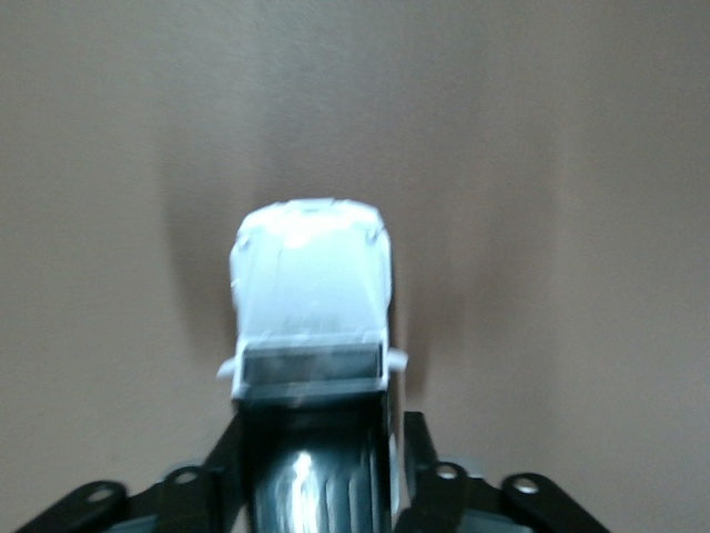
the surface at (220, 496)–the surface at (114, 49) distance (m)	0.150
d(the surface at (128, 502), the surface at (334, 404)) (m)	0.059
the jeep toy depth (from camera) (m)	0.139
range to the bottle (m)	not in this picture
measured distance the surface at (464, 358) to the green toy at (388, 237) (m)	no green toy in view
